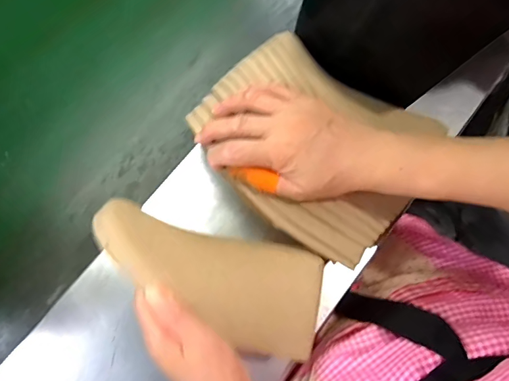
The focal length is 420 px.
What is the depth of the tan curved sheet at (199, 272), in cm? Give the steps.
Endpoints: (93, 232), (320, 296)
Real span ≈ 20.1 cm
Apparent span = sqrt((320 - 93)^2 + (296 - 232)^2) = 236 px
Distance = focal length * real span / apparent span = 420 * 20.1 / 236 = 35.8 cm
